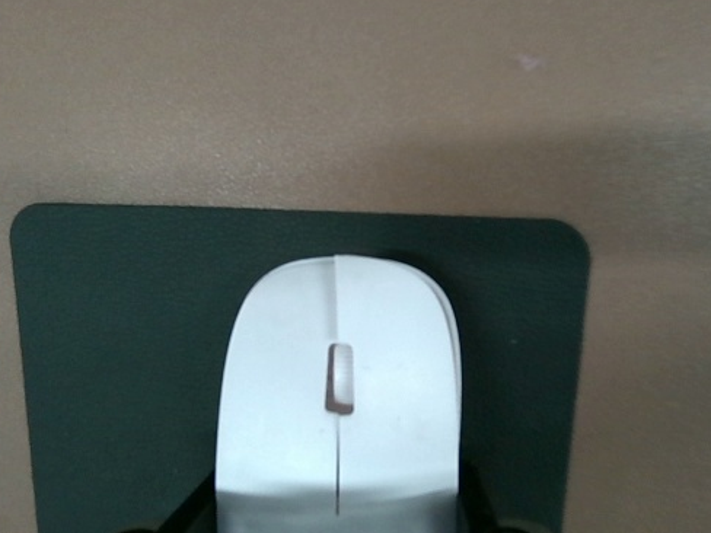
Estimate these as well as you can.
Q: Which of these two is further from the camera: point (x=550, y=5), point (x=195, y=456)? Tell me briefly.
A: My answer is point (x=195, y=456).
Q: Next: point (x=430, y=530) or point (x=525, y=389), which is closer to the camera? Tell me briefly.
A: Point (x=430, y=530), I think.
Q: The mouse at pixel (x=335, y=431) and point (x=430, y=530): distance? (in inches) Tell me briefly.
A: ~1.3 inches
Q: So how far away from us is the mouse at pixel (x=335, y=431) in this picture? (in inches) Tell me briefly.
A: I'd estimate 5.1 inches.
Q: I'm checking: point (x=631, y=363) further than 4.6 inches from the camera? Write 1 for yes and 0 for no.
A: 1
